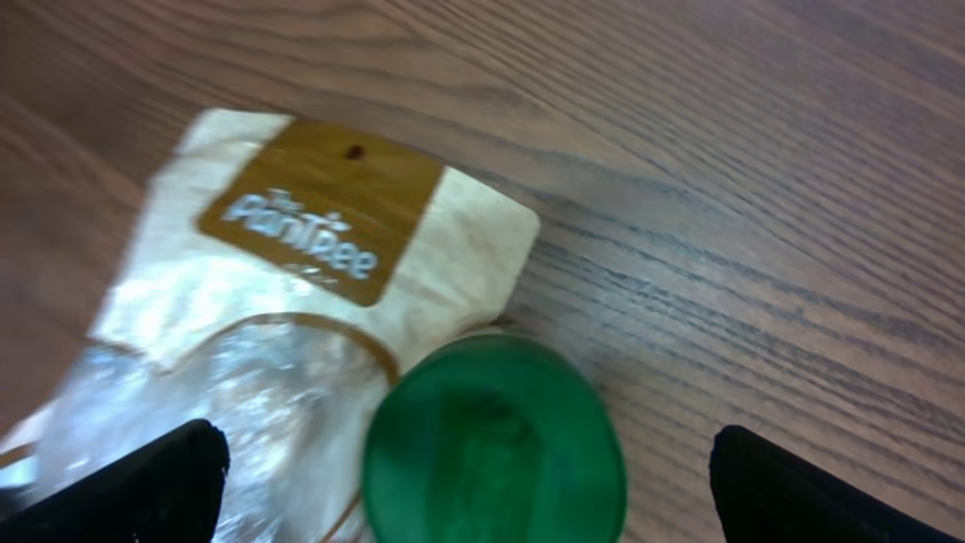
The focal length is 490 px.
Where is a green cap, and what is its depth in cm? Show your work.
Position in the image: (493, 459)
Opposite edges: (368, 438), (615, 438)
Size in pixels = 615 - 368 = 247 px
Physical size ~ 6.0 cm
Distance = focal length * physical size / size in pixels = 490 * 6.0 / 247 = 11.9 cm
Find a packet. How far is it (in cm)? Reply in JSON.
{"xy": [326, 251], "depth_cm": 17.0}
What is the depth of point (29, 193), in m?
0.236
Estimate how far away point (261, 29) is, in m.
0.224
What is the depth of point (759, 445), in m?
0.081
